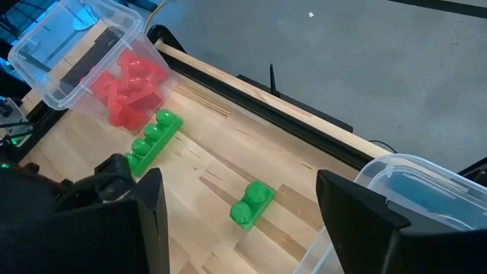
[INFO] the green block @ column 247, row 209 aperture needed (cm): 3.2
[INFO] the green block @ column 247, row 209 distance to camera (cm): 31.8
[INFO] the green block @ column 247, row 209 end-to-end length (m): 0.060
